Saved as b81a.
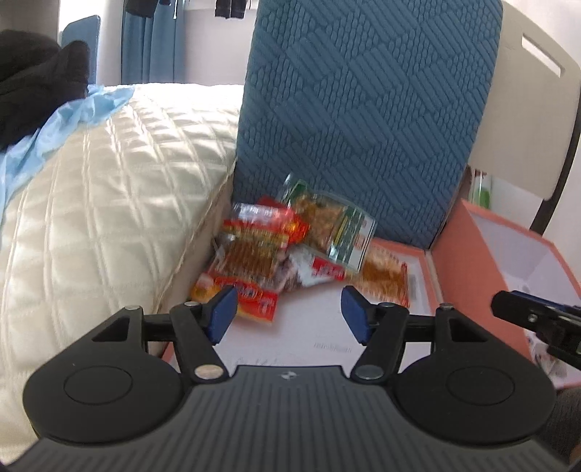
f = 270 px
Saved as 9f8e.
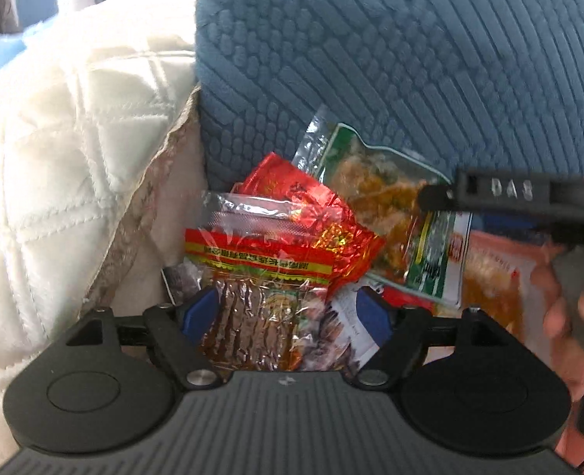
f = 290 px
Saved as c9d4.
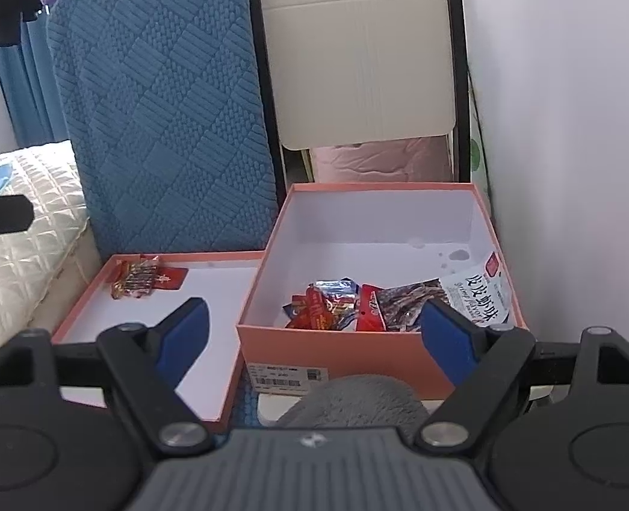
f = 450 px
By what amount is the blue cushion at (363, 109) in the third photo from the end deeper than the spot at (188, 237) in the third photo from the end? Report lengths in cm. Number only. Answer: 8.3
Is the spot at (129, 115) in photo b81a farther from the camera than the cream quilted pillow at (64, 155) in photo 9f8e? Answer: Yes
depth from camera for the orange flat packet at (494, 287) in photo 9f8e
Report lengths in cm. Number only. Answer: 21.2
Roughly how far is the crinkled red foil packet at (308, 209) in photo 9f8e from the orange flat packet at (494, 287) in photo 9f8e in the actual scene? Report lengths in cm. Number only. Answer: 18.3
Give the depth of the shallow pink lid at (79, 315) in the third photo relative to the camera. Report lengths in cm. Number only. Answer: 66.4
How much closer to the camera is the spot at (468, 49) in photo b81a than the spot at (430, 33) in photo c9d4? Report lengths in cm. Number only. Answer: 32.7
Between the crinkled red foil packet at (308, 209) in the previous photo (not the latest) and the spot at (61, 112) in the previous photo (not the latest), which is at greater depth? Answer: crinkled red foil packet at (308, 209) in the previous photo (not the latest)
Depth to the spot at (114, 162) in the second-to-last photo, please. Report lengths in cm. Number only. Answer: 11.1
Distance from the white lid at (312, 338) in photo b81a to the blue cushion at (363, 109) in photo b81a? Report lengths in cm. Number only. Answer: 30.4
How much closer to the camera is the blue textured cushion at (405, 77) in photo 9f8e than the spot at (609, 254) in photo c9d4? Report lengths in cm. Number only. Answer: 38.2
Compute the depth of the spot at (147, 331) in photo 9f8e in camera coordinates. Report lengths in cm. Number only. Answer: 8.4
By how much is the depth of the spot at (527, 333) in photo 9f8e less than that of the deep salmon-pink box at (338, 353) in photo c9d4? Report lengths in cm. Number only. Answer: 25.5
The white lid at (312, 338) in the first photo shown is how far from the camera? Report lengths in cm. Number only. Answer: 31.2
